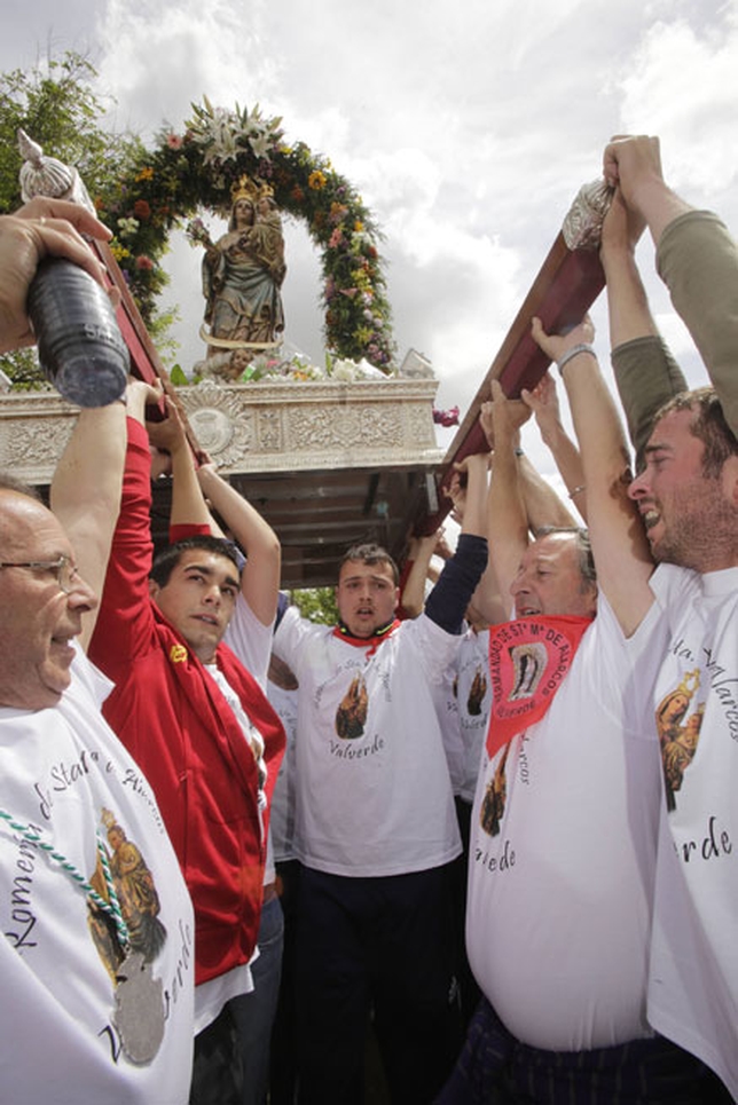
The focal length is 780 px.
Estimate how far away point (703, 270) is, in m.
0.910
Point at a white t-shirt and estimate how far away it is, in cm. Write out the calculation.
Pixel: (573, 853)
Edges: (546, 1046), (604, 599)
Span in pixels = √((604 − 546)² + (1046 − 599)²) = 451 px
True span ≈ 58.2 cm
Depth = focal length × true span / span in pixels = 780 × 58.2 / 451 = 100.7 cm
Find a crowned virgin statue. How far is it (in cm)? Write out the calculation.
Pixel: (245, 275)
Edges: (238, 360), (254, 181)
Span in pixels = √((254 − 238)² + (360 − 181)²) = 180 px
True span ≈ 84.6 cm
Depth = focal length × true span / span in pixels = 780 × 84.6 / 180 = 366.6 cm
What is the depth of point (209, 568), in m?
1.406
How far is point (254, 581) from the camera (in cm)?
160.0
